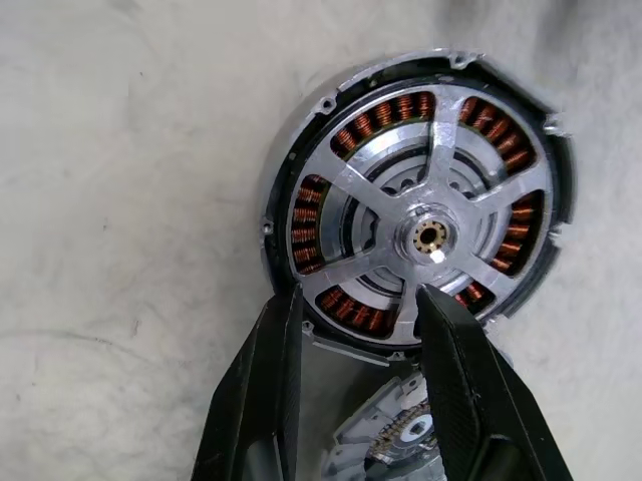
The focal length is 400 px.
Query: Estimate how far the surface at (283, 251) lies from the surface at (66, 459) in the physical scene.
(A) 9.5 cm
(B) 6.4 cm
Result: A
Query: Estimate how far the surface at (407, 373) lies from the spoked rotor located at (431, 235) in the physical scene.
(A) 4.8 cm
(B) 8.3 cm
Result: A
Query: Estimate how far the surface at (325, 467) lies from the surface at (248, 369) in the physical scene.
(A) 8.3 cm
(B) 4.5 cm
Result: A
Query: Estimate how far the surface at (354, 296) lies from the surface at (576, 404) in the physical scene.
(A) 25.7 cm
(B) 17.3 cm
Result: B
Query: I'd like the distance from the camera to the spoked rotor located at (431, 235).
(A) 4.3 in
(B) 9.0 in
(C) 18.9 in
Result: A
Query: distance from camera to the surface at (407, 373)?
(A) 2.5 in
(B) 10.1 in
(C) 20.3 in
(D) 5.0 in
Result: D
